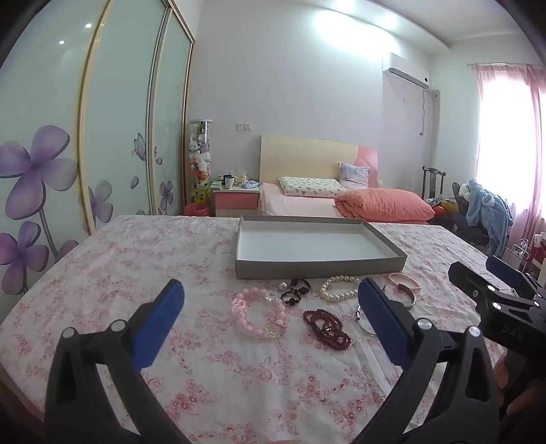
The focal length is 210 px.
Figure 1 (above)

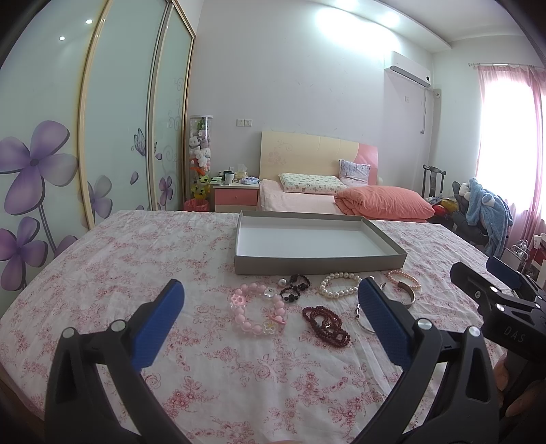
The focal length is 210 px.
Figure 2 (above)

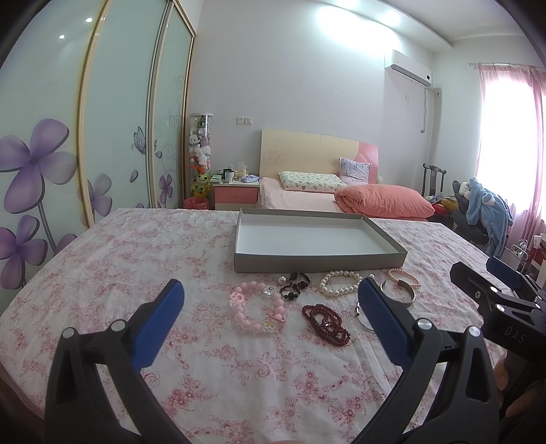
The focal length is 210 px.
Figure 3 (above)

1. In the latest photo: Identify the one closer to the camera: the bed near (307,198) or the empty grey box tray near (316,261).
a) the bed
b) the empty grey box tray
b) the empty grey box tray
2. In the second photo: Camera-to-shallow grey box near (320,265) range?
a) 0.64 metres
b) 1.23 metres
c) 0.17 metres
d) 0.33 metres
d) 0.33 metres
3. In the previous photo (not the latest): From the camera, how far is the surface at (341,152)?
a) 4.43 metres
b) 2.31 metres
b) 2.31 metres
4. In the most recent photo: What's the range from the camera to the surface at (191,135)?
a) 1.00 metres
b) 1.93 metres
b) 1.93 metres
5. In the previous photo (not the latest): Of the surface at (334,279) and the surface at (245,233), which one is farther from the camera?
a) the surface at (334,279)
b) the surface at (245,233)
b) the surface at (245,233)
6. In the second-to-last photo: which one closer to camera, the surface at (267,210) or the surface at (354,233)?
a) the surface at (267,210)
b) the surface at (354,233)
b) the surface at (354,233)
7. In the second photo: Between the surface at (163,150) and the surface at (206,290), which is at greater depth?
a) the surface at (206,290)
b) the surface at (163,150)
b) the surface at (163,150)
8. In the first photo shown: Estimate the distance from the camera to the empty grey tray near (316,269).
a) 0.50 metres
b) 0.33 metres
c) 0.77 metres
b) 0.33 metres
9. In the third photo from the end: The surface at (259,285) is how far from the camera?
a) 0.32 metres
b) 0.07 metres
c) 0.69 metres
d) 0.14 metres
a) 0.32 metres
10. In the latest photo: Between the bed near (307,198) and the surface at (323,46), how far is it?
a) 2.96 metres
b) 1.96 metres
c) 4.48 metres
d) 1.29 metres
b) 1.96 metres
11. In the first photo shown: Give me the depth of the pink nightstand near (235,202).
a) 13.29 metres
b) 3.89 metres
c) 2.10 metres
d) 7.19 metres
c) 2.10 metres
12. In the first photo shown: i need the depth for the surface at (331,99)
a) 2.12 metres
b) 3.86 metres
a) 2.12 metres
